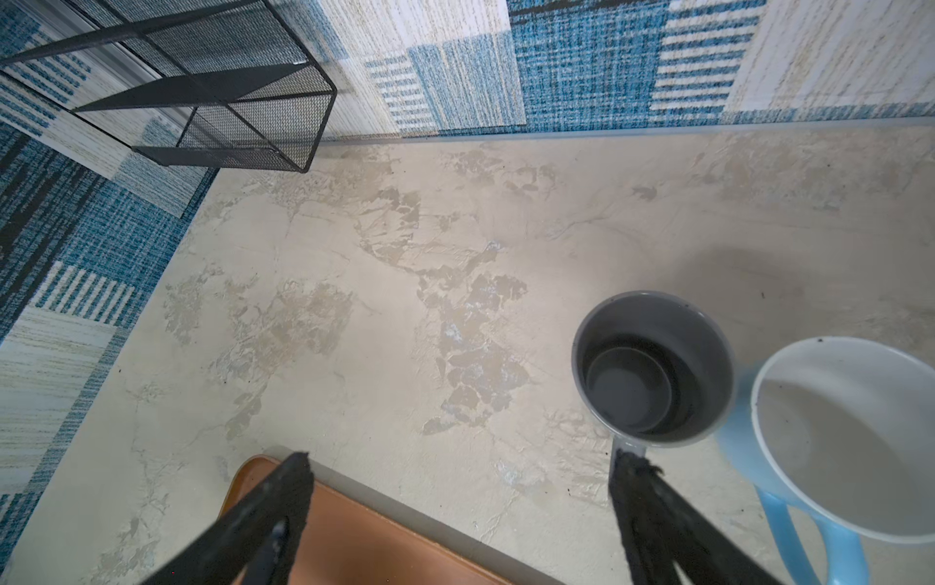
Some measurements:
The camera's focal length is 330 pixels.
Query: If a left-to-right scan line sweeps across the photo, does it pass the gripper after or before the light blue mug?
Options: after | before
Result: before
Query: Say someone nudges the handle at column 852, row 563 straight toward the middle of the picture. Would it slide right or left?
Options: right | left
Result: left
Query: If you crop this photo from the bottom edge upward, is the handle the last of the two to be cut away, compared with the light blue mug?
Options: no | yes
Result: no
Query: If a spotlight crossed the photo starting at the left edge, would it light the light blue mug before or after lighting the centre?
Options: after | before
Result: after
Query: Is less or more of the handle found on the photo's right half than on its left half?
Options: less | more
Result: more
